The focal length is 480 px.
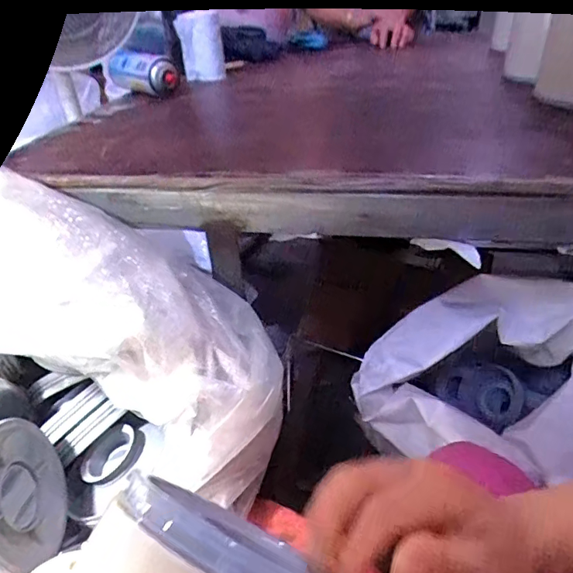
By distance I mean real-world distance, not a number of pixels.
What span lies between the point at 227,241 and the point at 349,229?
14.1cm

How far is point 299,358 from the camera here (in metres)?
1.155

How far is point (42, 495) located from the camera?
48.0cm

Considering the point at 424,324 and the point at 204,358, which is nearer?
the point at 204,358

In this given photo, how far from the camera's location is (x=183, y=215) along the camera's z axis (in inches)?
20.74

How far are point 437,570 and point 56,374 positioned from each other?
485 mm

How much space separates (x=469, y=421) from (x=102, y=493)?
1.395 feet

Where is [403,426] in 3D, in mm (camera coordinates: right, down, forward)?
(158, 189, 651)

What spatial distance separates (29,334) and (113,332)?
0.081m

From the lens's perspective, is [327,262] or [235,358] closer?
[235,358]

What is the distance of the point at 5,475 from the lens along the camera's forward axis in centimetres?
44.3

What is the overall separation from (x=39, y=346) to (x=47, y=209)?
13.7 centimetres

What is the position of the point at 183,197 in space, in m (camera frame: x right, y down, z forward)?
(-0.110, -0.095, 0.514)

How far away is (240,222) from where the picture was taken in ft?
1.700

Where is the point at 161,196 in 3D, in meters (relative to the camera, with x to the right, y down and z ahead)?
(-0.135, -0.098, 0.521)

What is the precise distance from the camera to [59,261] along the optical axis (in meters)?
0.478

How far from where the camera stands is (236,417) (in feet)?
1.495

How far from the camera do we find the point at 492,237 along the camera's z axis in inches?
17.96

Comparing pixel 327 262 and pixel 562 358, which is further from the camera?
pixel 327 262

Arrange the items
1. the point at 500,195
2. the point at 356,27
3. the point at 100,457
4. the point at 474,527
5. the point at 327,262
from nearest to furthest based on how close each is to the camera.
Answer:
the point at 474,527
the point at 500,195
the point at 100,457
the point at 327,262
the point at 356,27

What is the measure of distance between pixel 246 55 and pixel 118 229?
0.699 meters

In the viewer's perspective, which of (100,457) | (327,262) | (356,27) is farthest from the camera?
(356,27)

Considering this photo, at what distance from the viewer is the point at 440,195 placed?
1.466 ft
